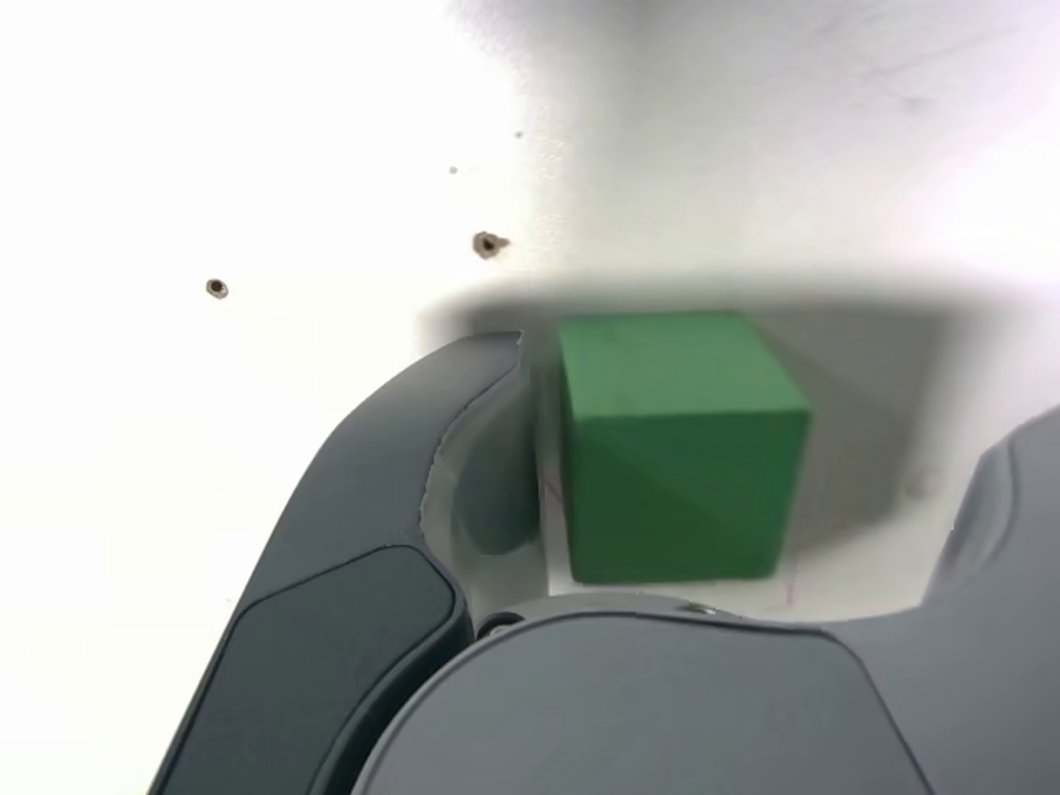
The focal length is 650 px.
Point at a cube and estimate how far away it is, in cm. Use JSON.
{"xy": [678, 444], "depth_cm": 11.1}
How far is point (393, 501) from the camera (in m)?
0.081
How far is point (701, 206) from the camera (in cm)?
12.8
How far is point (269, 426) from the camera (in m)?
0.153
